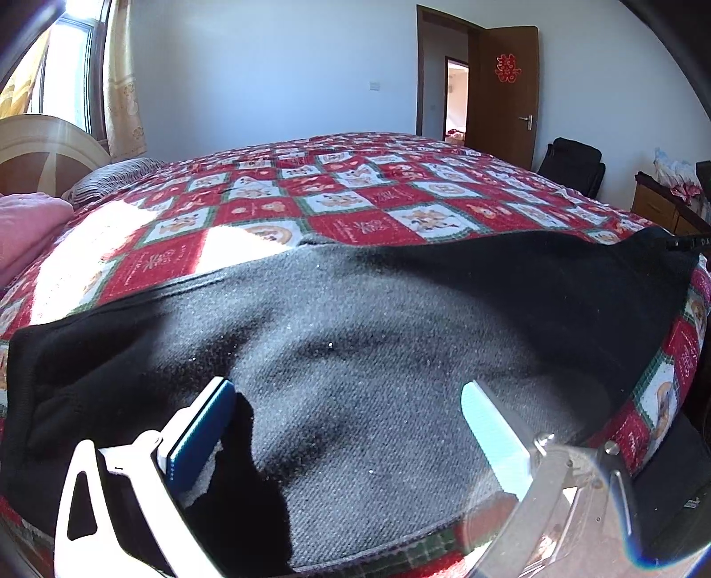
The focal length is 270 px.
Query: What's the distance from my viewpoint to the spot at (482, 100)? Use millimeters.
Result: 2039 millimeters
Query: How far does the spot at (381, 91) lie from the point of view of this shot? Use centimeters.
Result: 189.3 centimeters
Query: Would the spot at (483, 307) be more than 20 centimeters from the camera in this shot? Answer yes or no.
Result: no
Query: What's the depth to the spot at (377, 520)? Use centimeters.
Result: 7.2 centimeters
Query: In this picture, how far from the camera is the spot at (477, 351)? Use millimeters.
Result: 121 millimeters
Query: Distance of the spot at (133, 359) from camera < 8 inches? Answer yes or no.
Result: yes
